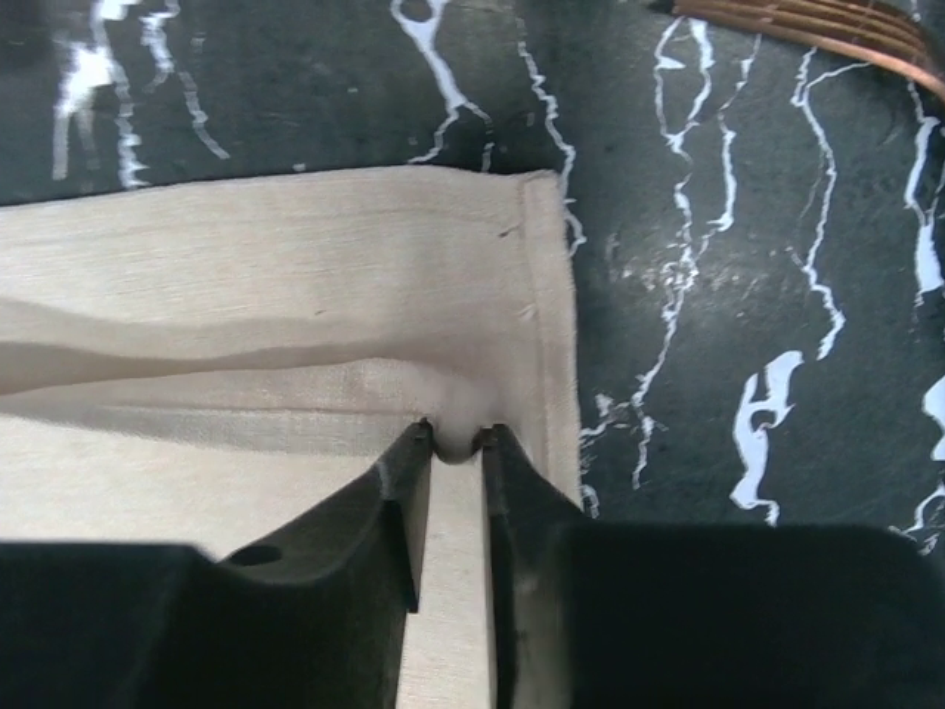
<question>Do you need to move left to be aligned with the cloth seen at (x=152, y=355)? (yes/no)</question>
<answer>Yes.</answer>
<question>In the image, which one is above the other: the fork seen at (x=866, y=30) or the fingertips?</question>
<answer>In the image, the fork seen at (x=866, y=30) is above the fingertips.</answer>
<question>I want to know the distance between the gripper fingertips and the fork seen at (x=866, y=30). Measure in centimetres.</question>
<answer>Roughly 11.6 centimetres.</answer>
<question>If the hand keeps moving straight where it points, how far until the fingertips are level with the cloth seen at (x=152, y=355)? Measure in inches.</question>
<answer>Still 1.3 inches.</answer>
